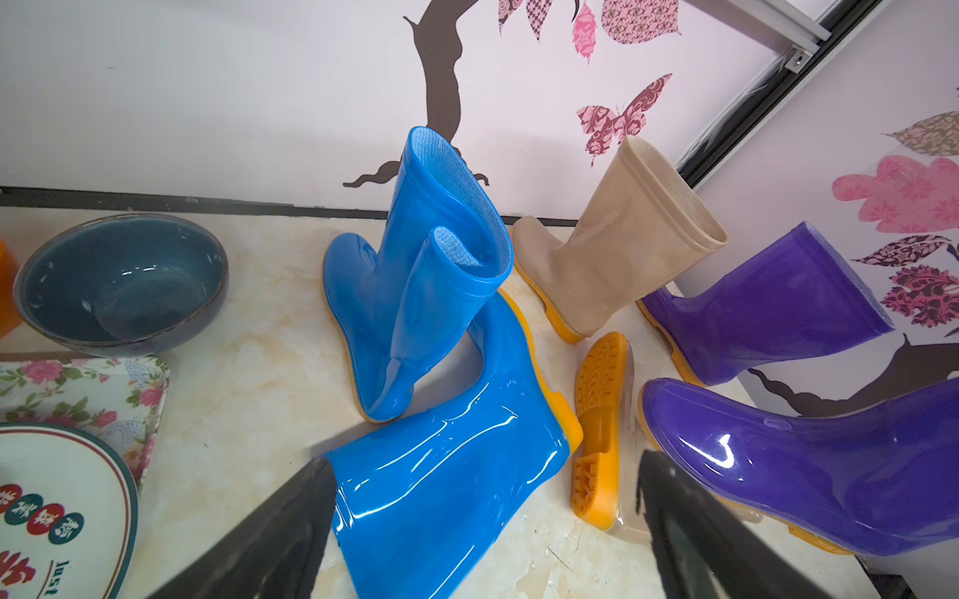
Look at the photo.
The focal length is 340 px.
Query: If the camera rolled a full turn around its lens axis, which side of the image would the beige boot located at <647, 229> be on, left or right? Format: JSON
Result: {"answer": "right"}
Query: Which border of the image, right or left, is nearer to the beige boot? Format: JSON
Result: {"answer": "right"}
Query: To tow the floral tray located at <105, 396> further from the centre of the photo, which side of it should the rope be tied to, right or left? Format: JSON
Result: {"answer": "left"}
